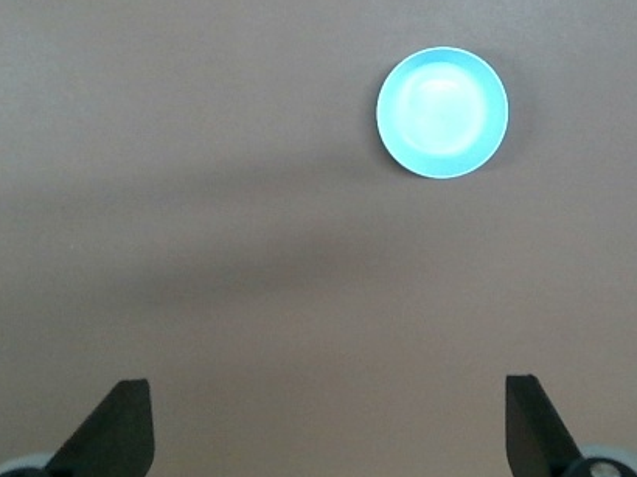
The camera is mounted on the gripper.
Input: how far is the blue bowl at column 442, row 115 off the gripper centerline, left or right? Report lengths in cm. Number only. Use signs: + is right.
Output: 8.5
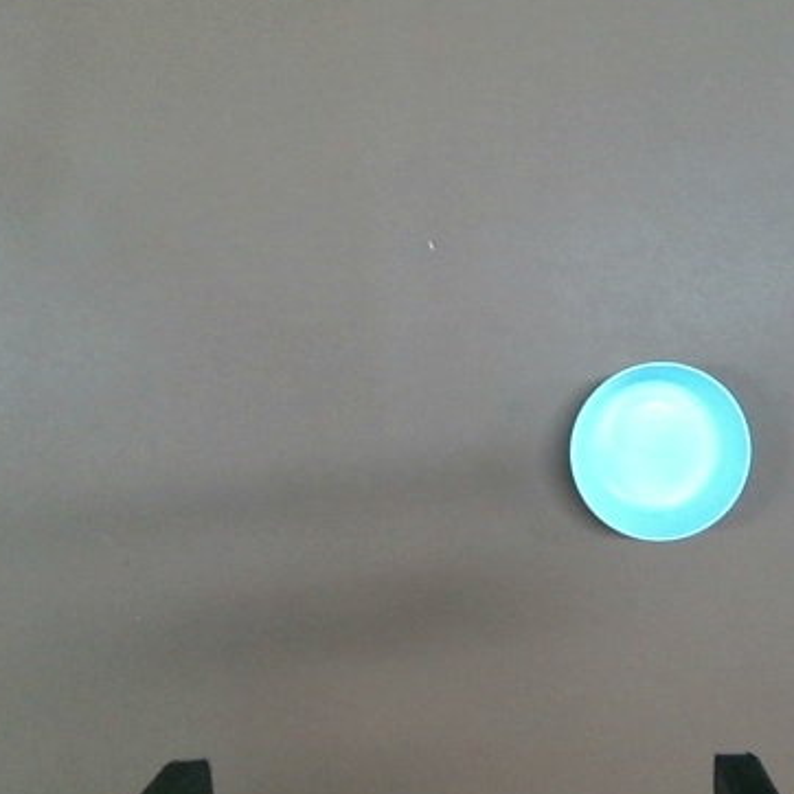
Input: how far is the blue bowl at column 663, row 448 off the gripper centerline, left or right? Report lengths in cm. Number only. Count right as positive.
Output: 11.4
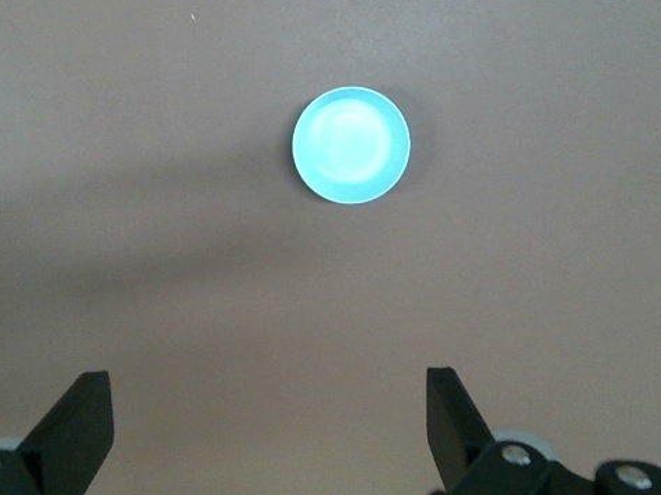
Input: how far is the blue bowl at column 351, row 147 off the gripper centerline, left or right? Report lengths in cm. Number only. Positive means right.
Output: 6.5
